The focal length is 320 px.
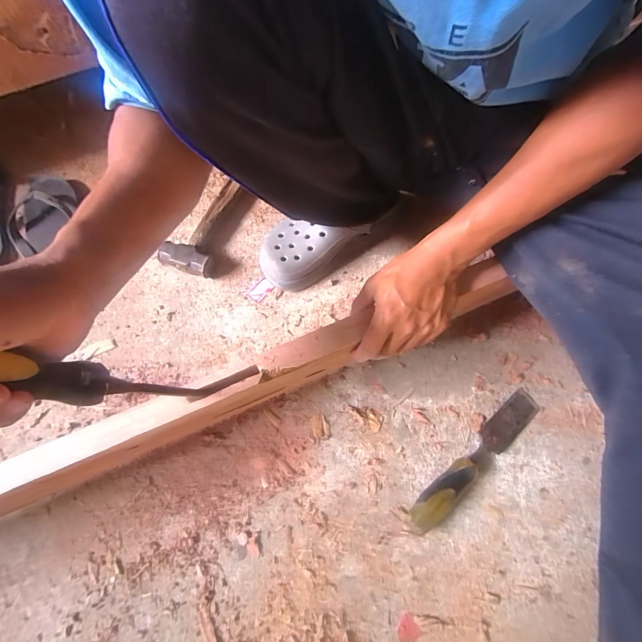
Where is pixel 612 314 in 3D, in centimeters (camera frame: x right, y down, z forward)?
(27.6, -0.6, 30.3)

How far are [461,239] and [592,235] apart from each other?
117 mm

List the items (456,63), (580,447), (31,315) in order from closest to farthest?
(31,315) < (456,63) < (580,447)

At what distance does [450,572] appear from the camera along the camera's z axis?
390mm

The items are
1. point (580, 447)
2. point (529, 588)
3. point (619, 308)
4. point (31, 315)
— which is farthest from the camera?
point (580, 447)

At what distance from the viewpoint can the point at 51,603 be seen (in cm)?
39.2

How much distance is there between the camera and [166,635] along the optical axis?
1.238ft

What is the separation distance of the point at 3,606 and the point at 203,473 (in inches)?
10.83

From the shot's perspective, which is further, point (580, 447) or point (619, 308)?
point (580, 447)

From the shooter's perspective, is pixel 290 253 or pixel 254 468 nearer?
pixel 254 468

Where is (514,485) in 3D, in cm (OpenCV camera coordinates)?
(25.3, 21.5, 41.9)

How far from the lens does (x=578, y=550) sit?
392 millimetres

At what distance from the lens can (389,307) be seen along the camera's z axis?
329 mm

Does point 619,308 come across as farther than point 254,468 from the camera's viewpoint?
No

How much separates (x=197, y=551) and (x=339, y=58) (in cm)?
53.0

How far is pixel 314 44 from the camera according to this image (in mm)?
189

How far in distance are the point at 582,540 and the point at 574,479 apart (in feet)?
0.226

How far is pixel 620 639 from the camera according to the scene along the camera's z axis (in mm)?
345

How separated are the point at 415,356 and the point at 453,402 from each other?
8.3 centimetres

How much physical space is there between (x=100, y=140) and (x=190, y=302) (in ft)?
1.495

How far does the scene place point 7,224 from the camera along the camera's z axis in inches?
23.19

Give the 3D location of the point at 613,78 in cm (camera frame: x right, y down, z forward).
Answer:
(21.2, -17.6, 23.2)

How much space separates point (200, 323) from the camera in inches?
20.44
